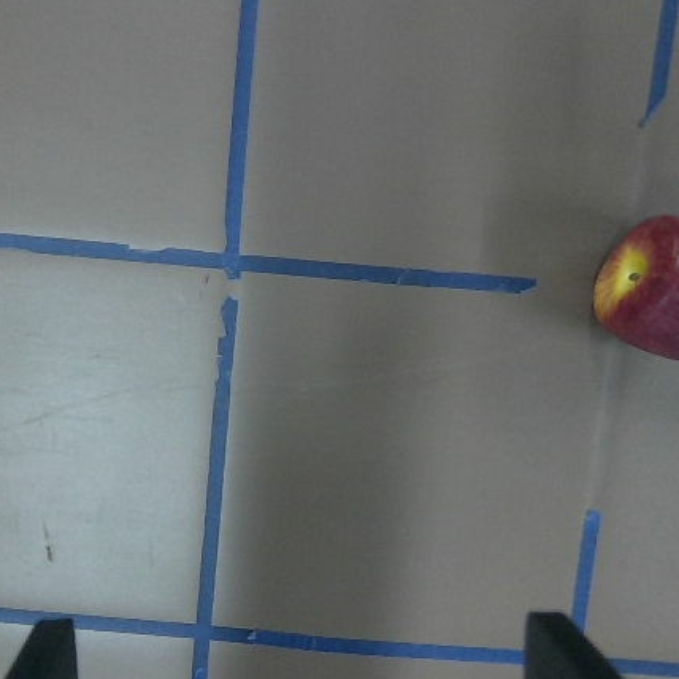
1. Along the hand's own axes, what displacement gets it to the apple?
right: 217 mm, up: 77 mm, forward: 246 mm
